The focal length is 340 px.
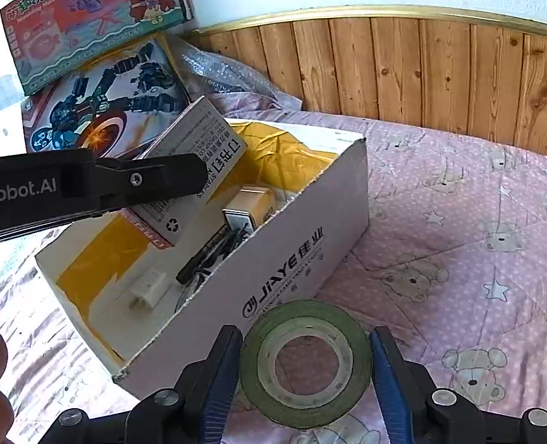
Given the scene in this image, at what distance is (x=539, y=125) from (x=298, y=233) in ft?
1.571

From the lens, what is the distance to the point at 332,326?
11.9 cm

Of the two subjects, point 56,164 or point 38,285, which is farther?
point 38,285

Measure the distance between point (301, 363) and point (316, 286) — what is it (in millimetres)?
77

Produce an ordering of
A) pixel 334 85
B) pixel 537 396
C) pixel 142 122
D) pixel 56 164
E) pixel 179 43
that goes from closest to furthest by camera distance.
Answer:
pixel 56 164, pixel 537 396, pixel 334 85, pixel 142 122, pixel 179 43

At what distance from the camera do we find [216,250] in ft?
1.314

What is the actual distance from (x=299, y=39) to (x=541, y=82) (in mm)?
475

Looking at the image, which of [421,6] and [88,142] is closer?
[421,6]

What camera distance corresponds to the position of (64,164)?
0.080m

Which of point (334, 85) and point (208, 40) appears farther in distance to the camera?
point (208, 40)

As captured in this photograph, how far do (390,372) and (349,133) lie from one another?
11.15 inches

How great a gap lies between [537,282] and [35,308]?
667 millimetres

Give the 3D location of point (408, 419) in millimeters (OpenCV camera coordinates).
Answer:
(31, 46, 64)

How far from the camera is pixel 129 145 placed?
27.38 inches

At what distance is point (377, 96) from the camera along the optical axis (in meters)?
0.605

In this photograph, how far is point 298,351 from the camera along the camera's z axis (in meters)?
0.283

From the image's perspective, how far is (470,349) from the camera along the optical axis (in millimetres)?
238

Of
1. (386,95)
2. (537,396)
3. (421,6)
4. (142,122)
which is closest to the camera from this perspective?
(537,396)

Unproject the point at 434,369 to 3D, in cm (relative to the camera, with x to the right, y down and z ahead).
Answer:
(13.2, 12.2, 23.5)

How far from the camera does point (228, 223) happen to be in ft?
1.351

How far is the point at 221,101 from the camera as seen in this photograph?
0.769 meters

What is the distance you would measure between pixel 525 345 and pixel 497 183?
0.265 metres

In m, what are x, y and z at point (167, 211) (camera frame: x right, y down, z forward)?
(-0.047, -0.005, 0.145)
